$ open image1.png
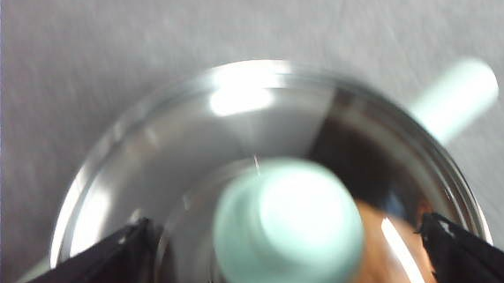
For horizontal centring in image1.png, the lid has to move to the right.
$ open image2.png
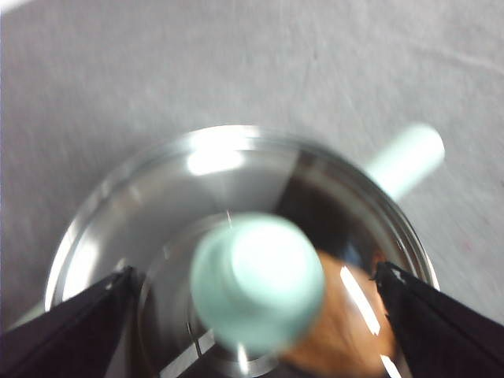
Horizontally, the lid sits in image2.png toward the left.
